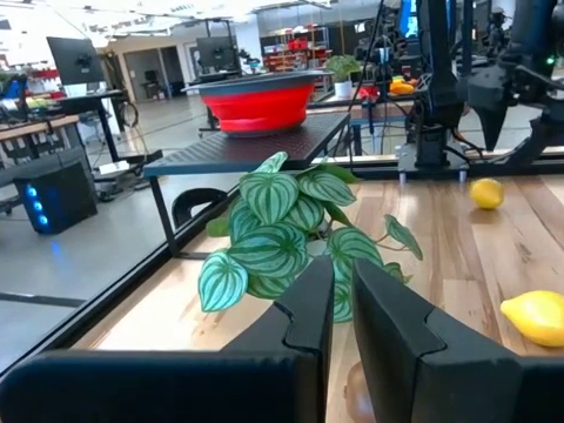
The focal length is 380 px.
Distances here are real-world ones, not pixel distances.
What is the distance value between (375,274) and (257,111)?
0.543 m

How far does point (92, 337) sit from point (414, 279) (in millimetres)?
360

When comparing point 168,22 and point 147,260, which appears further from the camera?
point 168,22

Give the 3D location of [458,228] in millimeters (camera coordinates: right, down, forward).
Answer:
(255, 25, 531)

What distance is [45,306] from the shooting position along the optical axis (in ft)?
7.502

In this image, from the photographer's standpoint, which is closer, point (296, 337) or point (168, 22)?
point (296, 337)

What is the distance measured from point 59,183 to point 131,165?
0.798 m

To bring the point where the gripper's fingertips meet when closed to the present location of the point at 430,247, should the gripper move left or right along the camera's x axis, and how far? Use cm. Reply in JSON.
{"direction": "right", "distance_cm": 17.9}

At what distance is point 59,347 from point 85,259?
269.0 centimetres

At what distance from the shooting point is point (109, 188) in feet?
13.396

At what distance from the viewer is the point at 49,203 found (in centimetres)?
336.8

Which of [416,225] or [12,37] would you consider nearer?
[416,225]

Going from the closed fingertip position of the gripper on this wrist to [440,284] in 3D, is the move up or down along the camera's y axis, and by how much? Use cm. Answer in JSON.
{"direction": "down", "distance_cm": 6.0}

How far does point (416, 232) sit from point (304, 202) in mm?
227

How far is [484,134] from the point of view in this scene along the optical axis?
0.536 meters

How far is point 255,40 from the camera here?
397.0cm

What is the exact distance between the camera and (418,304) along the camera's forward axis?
73 mm

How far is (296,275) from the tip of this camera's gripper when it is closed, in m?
0.279

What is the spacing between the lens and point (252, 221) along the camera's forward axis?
40.8cm

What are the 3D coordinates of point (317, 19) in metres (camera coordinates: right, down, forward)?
(0.354, -1.877, 3.693)

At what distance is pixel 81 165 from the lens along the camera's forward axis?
3.601m

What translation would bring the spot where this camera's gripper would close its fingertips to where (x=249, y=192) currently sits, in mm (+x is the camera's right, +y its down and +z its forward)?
(-51, -40, 295)

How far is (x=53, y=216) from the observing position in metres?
3.393

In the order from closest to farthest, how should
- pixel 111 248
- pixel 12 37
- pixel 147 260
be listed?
pixel 147 260 < pixel 111 248 < pixel 12 37

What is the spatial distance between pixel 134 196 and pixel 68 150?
0.752m

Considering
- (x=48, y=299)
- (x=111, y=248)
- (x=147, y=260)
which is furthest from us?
(x=111, y=248)

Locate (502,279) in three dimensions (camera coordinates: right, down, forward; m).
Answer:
(0.239, 0.073, 0.394)
